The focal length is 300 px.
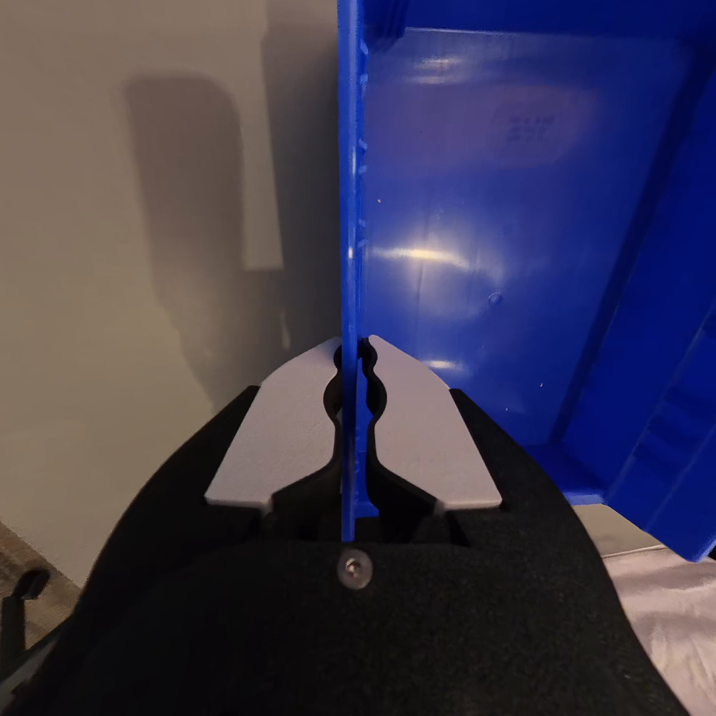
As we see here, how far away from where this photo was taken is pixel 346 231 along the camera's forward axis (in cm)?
9.7

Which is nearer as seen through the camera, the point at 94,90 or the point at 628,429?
the point at 94,90

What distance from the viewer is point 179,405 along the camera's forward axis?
22.3cm

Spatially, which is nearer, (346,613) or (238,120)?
(346,613)

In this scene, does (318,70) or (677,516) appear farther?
(677,516)

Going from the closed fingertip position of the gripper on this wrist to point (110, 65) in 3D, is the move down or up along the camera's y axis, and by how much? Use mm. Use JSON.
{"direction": "up", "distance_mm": 128}

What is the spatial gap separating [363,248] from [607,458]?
0.231 meters

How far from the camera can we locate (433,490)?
0.216 feet

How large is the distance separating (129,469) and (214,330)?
0.150 m

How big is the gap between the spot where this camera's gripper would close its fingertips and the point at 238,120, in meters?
0.128

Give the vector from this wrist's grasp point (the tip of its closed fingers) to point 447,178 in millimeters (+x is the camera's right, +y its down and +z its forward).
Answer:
(52, -94, 27)

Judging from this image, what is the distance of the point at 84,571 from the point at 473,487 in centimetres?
41.9

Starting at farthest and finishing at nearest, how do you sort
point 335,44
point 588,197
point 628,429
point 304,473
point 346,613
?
1. point 628,429
2. point 588,197
3. point 335,44
4. point 304,473
5. point 346,613

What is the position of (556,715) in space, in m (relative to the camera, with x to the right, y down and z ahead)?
(0.024, 0.044, 0.037)

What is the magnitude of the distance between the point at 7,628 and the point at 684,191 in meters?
2.186

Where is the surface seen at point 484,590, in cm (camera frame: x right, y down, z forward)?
(2.0, 3.7, 4.7)

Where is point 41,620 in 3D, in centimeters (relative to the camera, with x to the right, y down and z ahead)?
(-152.7, 126.6, 144.9)

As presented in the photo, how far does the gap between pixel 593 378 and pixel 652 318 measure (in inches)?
2.27

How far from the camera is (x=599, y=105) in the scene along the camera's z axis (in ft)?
0.528

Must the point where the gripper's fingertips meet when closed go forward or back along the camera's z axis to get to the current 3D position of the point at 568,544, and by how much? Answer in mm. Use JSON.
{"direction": "back", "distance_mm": 87}

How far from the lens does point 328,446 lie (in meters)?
0.075

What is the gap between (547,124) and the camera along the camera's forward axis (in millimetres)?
163

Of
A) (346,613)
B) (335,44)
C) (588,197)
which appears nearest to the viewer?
(346,613)

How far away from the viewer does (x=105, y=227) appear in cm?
16.9

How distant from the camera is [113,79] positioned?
0.465 feet

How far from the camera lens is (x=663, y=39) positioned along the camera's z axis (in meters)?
0.148

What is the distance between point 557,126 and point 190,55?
18.9 centimetres
